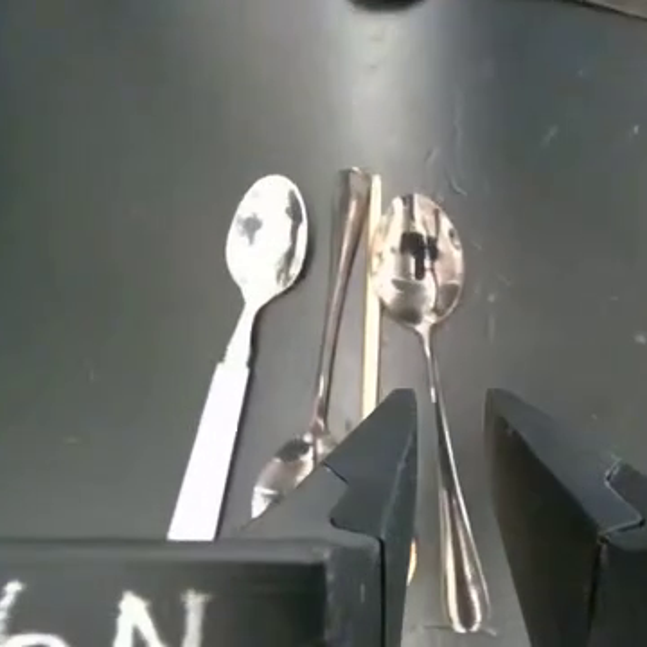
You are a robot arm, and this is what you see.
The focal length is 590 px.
Viewing this photo upside down, on which side of the pale-handled spoon near column 257, row 270 does the silver spoon near column 423, row 270 appear: right or left? Answer in JSON.
Answer: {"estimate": "left"}
To place a cup beside the pale-handled spoon near column 257, row 270 on the side away from the silver spoon near column 423, row 270, should it go right or left of the pale-handled spoon near column 257, row 270 in the image? Answer in JSON.
Answer: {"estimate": "left"}
